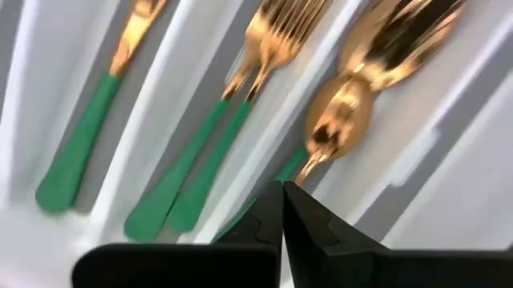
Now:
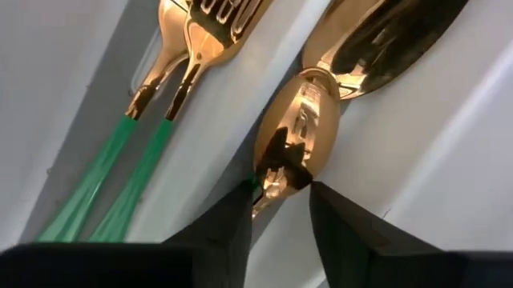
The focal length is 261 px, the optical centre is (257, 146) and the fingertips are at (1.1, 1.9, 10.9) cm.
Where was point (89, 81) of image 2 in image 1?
[199, 80]
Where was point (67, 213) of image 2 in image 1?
[179, 165]
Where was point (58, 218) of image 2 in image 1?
[174, 168]
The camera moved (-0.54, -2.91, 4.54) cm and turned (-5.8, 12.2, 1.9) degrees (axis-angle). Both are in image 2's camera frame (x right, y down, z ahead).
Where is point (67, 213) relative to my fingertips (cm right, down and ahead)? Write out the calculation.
Same point in image 1: (179, 165)
Lens distortion: small
With the camera's turn undone = (179, 165) rotated by (5.8, -12.2, -1.9) degrees = (114, 143)
Parallax in y = 143 - 213 = -70 px
Pixels from centre = 143 - 146 = -3 px
Depth = (focal length × move down - pixels from centre × move ahead) / parallax = (261 × (-2.91) - (-3) × 4.54) / (-70) = (-759.51 - (-13.62)) / (-70) = -745.89 / (-70) = 10.7 cm
Right of the camera = (x - centre x) × depth / focal length = (67 - 257) × 10.7 / 261 = -7.8 cm
Down from the camera = (y - centre y) × depth / focal length = (213 - 146) × 10.7 / 261 = 2.7 cm
From the fingertips = (right, down, depth) - fingertips = (-7.8, 2.7, 10.7) - (1.1, 1.9, 10.9) = (-8.9, 0.8, -0.2) cm
Between the fingers? no
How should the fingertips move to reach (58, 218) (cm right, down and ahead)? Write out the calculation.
Same point in image 1: (174, 168)
Lens distortion: small
With the camera's turn undone = (174, 168) rotated by (5.8, -12.2, -1.9) degrees = (108, 146)
Parallax in y = 146 - 218 = -72 px
Pixels from centre = 146 - 146 = 0 px
Depth = (focal length × move down - pixels from centre × move ahead) / parallax = (261 × (-2.91) - 0 × 4.54) / (-72) = (-759.51 - 0) / (-72) = -759.51 / (-72) = 10.5 cm
Right of the camera = (x - centre x) × depth / focal length = (58 - 257) × 10.5 / 261 = -8.0 cm
Down from the camera = (y - centre y) × depth / focal length = (218 - 146) × 10.5 / 261 = 2.9 cm
From the fingertips = (right, down, depth) - fingertips = (-8.0, 2.9, 10.5) - (1.1, 1.9, 10.9) = (-9.1, 1.0, -0.4) cm
Between the fingers? no
